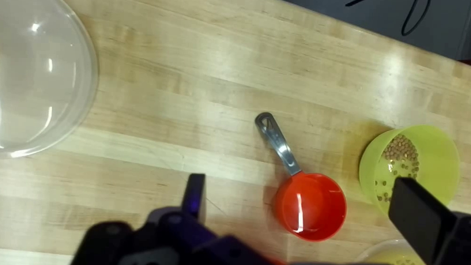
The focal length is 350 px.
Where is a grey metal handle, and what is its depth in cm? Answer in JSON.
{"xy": [265, 122], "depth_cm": 39.0}
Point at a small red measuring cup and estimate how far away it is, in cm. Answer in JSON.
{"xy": [309, 205], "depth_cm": 40.7}
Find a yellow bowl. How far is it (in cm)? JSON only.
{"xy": [433, 143], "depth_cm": 41.9}
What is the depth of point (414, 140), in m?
0.434
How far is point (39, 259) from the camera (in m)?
0.339
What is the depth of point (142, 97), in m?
0.351
